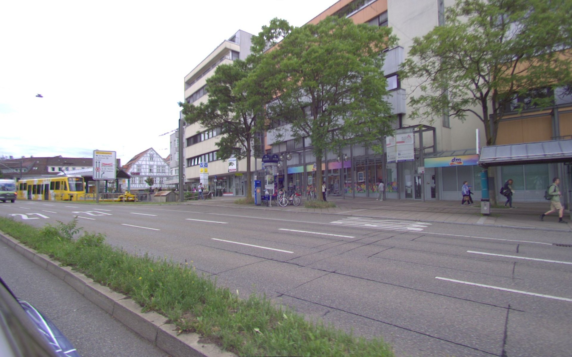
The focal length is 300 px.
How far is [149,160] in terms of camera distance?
73.7 metres

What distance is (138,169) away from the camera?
74545 mm

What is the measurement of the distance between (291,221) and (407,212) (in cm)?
652

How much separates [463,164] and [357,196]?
36.0 ft

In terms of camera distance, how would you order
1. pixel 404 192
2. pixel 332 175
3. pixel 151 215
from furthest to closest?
pixel 332 175 → pixel 404 192 → pixel 151 215

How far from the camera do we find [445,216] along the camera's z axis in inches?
554

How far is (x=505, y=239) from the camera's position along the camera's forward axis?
29.2 feet

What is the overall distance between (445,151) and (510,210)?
9.21m

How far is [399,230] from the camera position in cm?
1092

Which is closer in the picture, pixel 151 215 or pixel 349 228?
pixel 349 228

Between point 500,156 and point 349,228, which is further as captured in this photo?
point 500,156

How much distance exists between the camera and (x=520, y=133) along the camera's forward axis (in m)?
21.1

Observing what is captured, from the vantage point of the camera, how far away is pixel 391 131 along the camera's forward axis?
20.7 meters

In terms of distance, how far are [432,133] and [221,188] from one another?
34912 mm

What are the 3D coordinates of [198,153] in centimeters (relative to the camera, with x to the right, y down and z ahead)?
(-1446, -408, 5201)

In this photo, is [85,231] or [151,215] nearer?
[85,231]

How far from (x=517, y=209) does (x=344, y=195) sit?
16884 millimetres

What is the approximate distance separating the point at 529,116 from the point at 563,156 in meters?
11.6

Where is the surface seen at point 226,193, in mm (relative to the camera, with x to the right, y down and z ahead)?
(-8957, 2499, 48351)

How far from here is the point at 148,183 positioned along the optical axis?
6655 cm

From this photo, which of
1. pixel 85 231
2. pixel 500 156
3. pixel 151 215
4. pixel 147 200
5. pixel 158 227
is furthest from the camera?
pixel 147 200

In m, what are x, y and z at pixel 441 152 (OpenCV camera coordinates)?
(13.21, -1.99, 24.55)

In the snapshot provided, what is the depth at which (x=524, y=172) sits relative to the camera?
68.6ft
